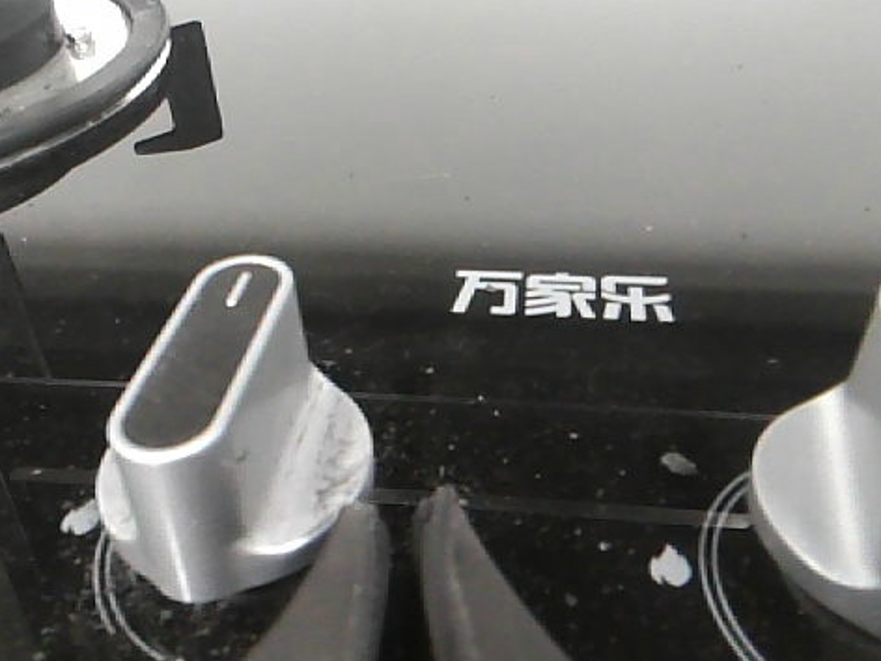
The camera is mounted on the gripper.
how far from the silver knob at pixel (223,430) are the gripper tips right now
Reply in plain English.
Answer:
The straight-line distance between the gripper tips and the silver knob at pixel (223,430) is 29 millimetres.
